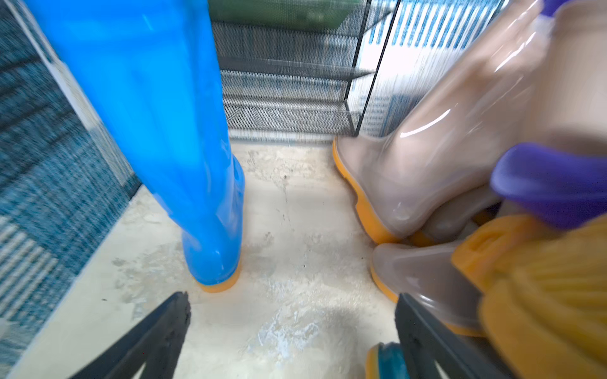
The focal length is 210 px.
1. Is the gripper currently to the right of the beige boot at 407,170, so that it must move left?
No
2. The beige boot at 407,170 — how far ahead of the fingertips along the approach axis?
18 cm
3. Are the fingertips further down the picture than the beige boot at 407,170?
Yes
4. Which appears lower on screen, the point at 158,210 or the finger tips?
The finger tips
